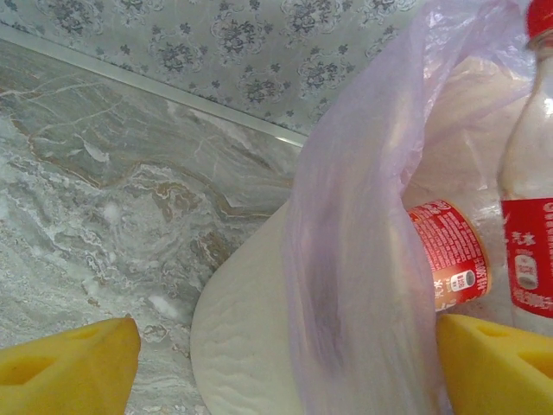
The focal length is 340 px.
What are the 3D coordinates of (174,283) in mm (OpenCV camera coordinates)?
(-111, 78, 353)

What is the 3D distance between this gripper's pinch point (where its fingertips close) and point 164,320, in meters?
0.280

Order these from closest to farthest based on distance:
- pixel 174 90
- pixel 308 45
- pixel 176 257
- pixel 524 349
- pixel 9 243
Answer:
pixel 524 349
pixel 9 243
pixel 176 257
pixel 308 45
pixel 174 90

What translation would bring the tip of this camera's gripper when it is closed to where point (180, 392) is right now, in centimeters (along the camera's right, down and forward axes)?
(-9.7, 13.9, 22.5)

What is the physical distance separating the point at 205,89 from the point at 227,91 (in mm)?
31

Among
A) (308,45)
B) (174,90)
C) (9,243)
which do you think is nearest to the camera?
(9,243)

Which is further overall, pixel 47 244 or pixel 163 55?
pixel 163 55

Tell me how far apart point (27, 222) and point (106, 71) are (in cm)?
20.5

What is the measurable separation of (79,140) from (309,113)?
305mm

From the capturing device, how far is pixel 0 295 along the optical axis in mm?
282

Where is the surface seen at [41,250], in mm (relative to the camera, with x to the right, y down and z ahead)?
(-220, 39, 307)

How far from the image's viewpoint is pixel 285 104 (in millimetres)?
490

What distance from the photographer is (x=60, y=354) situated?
0.229 ft

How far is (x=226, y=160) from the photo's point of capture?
0.441 metres

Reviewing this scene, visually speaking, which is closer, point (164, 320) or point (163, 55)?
point (164, 320)

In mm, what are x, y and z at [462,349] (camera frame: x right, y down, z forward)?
(43, 34, 80)

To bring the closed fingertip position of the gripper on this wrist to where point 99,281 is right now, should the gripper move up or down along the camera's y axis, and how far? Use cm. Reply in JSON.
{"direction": "down", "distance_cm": 3.5}

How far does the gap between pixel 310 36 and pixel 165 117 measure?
200mm

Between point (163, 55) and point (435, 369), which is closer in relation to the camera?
point (435, 369)

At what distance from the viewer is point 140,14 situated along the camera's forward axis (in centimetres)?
37.0

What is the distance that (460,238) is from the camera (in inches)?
6.86

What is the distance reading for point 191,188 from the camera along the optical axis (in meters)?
0.403

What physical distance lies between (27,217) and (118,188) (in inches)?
3.36

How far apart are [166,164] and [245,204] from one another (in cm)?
10.7

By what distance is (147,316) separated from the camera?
12.97 inches

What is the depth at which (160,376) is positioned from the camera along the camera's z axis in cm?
31.6

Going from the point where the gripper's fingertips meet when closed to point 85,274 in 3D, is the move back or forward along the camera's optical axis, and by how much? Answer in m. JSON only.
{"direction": "forward", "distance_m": 0.225}
